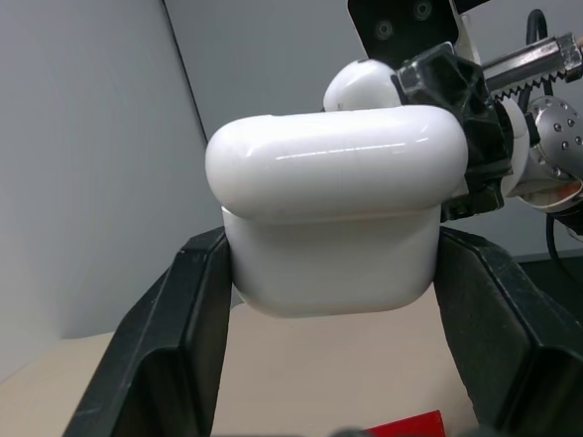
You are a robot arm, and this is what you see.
As far as I can tell, the white case near (338,213) is 7.7 cm from the camera.
Comparing the spot at (396,263) with the spot at (556,403), the nearer to the camera is the spot at (556,403).
Of the spot at (225,256) and the spot at (170,289), the more remote from the camera is the spot at (225,256).
The depth of the spot at (221,186) is 7.5 cm.
